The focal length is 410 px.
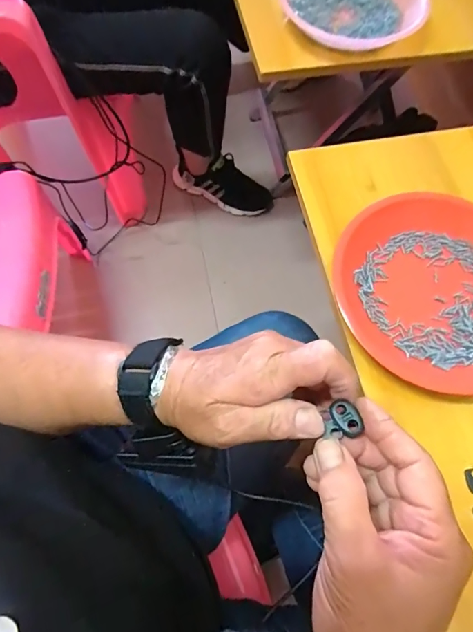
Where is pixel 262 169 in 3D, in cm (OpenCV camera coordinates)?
(7.2, -41.0, 114.0)

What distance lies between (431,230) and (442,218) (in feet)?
0.049

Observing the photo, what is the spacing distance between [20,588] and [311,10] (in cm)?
65.1

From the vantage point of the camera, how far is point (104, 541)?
0.854ft

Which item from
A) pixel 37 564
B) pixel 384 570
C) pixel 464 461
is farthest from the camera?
pixel 464 461

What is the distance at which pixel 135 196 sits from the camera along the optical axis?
3.076ft

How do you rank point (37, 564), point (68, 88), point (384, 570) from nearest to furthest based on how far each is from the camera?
1. point (384, 570)
2. point (37, 564)
3. point (68, 88)

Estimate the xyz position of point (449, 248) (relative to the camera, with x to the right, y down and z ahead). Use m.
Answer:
(0.210, -0.067, 0.405)

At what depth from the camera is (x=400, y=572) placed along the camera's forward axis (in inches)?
7.37

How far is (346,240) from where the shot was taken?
0.386 m

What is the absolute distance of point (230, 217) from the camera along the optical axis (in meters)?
1.001

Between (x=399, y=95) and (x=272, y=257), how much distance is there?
1.359 feet

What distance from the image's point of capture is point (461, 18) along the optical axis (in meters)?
0.525

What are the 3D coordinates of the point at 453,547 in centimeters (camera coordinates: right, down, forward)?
(9.8, 10.3, 19.0)

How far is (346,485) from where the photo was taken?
211mm

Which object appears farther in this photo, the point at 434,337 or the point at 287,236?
the point at 287,236

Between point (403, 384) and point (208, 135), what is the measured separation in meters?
0.583

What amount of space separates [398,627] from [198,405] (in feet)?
0.446

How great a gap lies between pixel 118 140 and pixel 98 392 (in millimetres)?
616

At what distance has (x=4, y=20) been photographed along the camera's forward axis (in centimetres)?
52.3

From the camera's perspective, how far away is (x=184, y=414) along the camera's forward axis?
0.836ft

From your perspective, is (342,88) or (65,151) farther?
(342,88)

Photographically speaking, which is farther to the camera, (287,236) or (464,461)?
(287,236)
